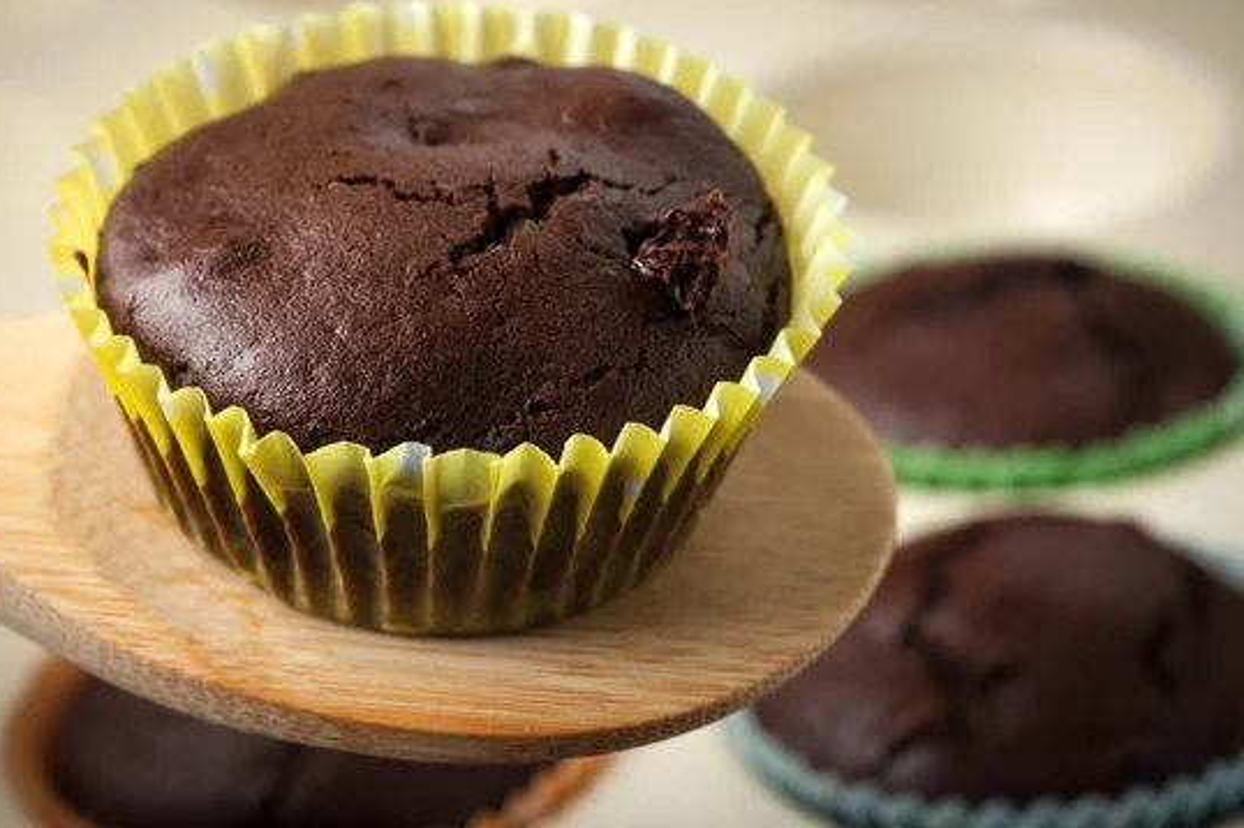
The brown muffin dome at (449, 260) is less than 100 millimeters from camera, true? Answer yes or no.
no
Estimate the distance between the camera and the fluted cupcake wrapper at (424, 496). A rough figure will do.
From the lens, the fluted cupcake wrapper at (424, 496) is about 219 millimeters away.
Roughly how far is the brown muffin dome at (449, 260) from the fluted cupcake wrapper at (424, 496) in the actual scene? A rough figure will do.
The vector from the brown muffin dome at (449, 260) to the fluted cupcake wrapper at (424, 496) has a length of 21 millimeters.
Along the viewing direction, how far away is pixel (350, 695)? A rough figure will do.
Relative to the camera, pixel (350, 695) sits at a depth of 222 millimeters.
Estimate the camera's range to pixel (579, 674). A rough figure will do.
As far as I can tell, pixel (579, 674) is 227 millimeters from the camera.
